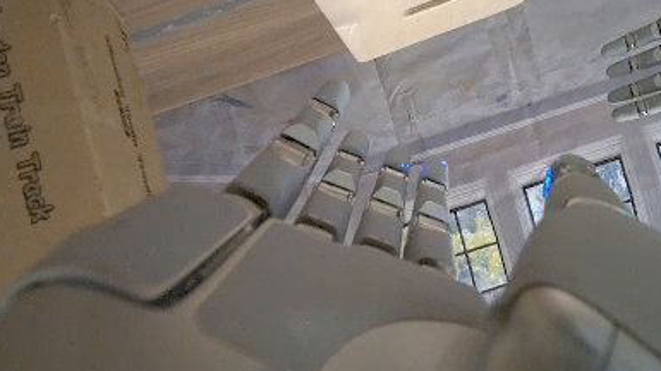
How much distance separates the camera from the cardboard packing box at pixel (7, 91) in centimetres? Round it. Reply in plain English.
24 centimetres.
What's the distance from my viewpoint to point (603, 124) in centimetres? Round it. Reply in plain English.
56 centimetres, roughly.
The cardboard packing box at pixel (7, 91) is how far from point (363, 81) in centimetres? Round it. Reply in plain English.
Around 48 centimetres.
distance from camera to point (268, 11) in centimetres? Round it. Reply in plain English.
Point (268, 11) sits about 44 centimetres away.
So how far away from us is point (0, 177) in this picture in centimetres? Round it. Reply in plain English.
23 centimetres from the camera.
